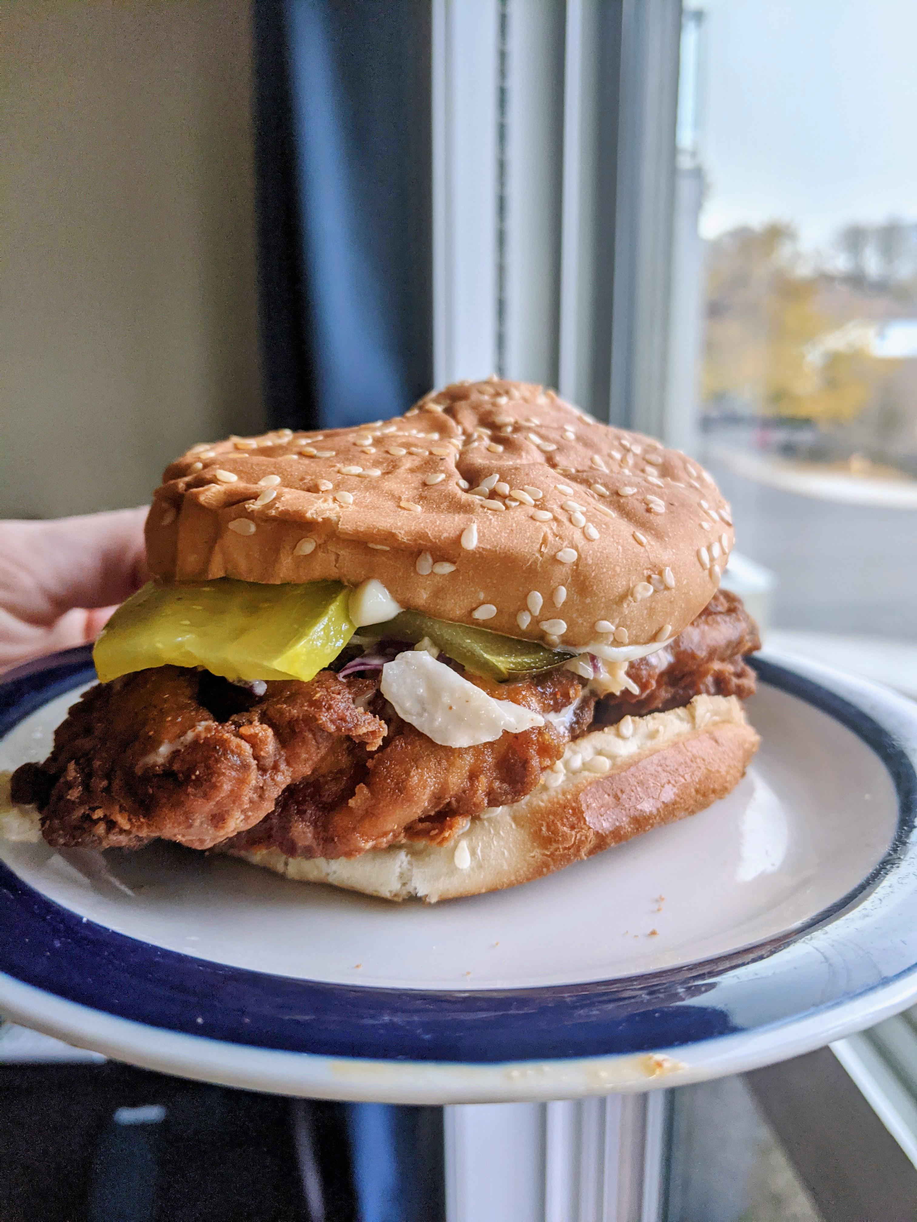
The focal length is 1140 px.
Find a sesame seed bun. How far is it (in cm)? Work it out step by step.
Pixel: (445, 540)
Endpoints: (157, 496), (729, 535)
Apparent span = sqrt((729 - 157)**2 + (535 - 496)**2) = 573 px
True span ~ 10.3 cm
Depth = focal length * true span / apparent span = 1140 * 10.3 / 573 = 20.5 cm
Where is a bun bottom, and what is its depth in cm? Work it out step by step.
Pixel: (559, 809)
Endpoints: (218, 849), (757, 736)
Apparent span = sqrt((757 - 218)**2 + (849 - 736)**2) = 551 px
True span ~ 10.1 cm
Depth = focal length * true span / apparent span = 1140 * 10.1 / 551 = 20.9 cm
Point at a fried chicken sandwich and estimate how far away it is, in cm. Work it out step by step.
Pixel: (416, 653)
Endpoints: (18, 769), (734, 598)
Apparent span = sqrt((734 - 18)**2 + (769 - 598)**2) = 736 px
True span ~ 12.8 cm
Depth = focal length * true span / apparent span = 1140 * 12.8 / 736 = 19.8 cm
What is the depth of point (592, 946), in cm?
18.9
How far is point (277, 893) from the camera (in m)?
0.199
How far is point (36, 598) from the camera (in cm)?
30.1
